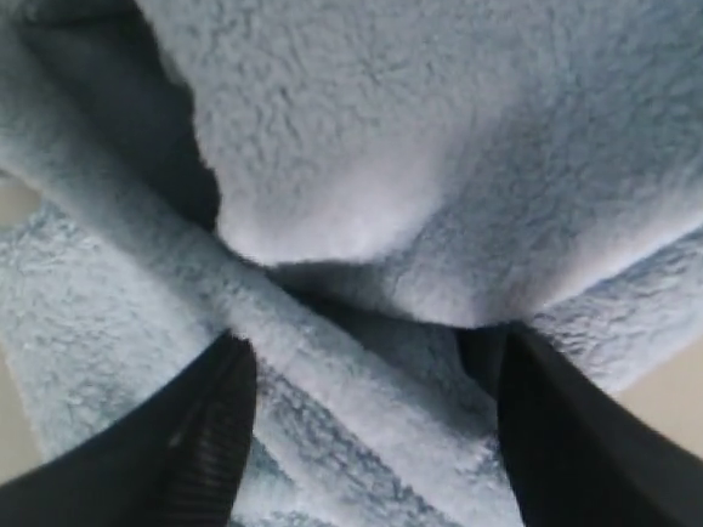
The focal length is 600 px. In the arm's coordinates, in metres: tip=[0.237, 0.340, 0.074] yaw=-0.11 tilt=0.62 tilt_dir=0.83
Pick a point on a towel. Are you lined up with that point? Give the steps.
Towel: pixel (449, 143)
Where the gripper would land if lowered straight down: (383, 370)
Gap right in the picture ≈ 0.000 m
Gap up in the picture ≈ 0.040 m
Picture right, in the arm's axes = (cos(yaw), sin(yaw)) = (cos(-0.11), sin(-0.11)) = (0.994, -0.110)
Picture up, in the arm's axes = (-sin(yaw), cos(yaw)) = (0.110, 0.994)
Move = gap right * picture right + gap up * picture up = 0.000 * (0.994, -0.110) + 0.040 * (0.110, 0.994) = (0.004, 0.040) m
Goal = tip + move = (0.237, 0.340) + (0.004, 0.040) = (0.241, 0.380) m
Distance to move = sqrt(0.004^2 + 0.040^2) = 0.040 m
Lined up (within 0.02 m)? 0.040 >= 0.02, so no
